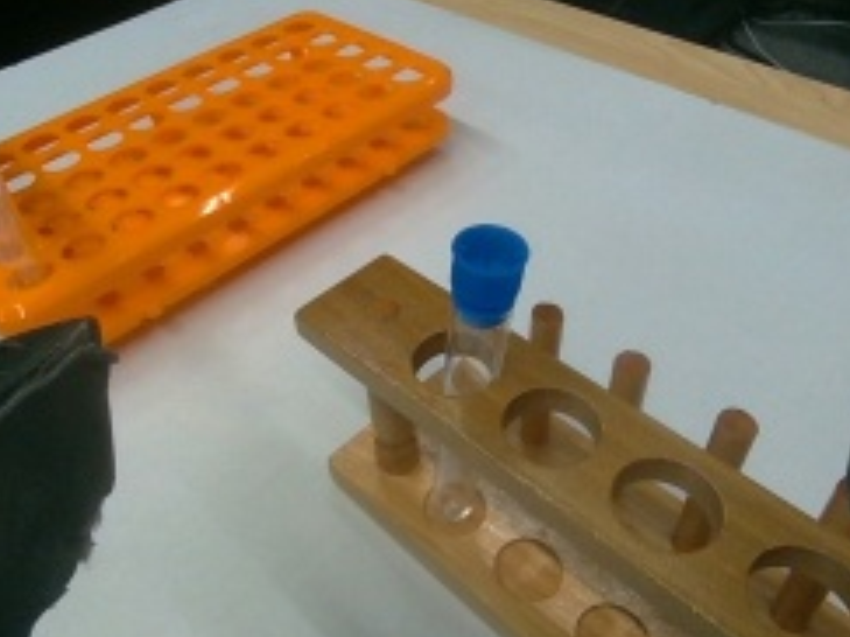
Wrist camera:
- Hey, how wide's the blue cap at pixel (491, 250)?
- Somewhere near 1.5 cm.
